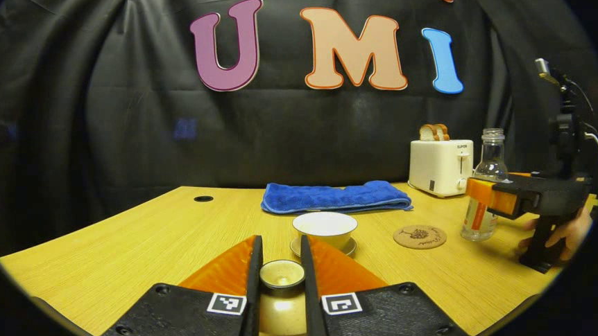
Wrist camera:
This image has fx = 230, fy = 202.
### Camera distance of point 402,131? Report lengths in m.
0.642

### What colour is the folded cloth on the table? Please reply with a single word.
Blue

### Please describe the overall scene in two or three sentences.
A gripper with two orange fingers is positioned over a light wooden table, with a small cup between its fingers and a larger white cup just beyond it. A folded cloth, a toaster holding bread, a round coaster and a clear bottle are also on the table, and a second gripping device is at the right. Large colourful letters hang on a dark curtain in the background.

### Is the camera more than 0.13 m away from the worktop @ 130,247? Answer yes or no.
yes

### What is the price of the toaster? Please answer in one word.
Unknown

